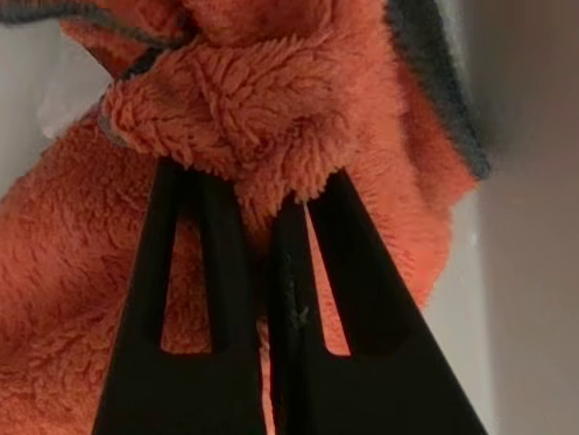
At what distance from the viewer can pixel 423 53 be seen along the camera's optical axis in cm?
16.6

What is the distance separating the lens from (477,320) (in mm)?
213

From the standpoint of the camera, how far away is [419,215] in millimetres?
151

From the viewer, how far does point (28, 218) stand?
136mm

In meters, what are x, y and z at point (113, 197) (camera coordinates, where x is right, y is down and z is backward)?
(-0.031, -0.003, -0.130)

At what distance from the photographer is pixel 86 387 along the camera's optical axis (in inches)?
5.29

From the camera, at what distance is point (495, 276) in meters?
0.207

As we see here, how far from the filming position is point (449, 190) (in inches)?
6.63

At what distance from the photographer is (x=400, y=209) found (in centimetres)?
14.3

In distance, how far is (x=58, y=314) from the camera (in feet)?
0.452
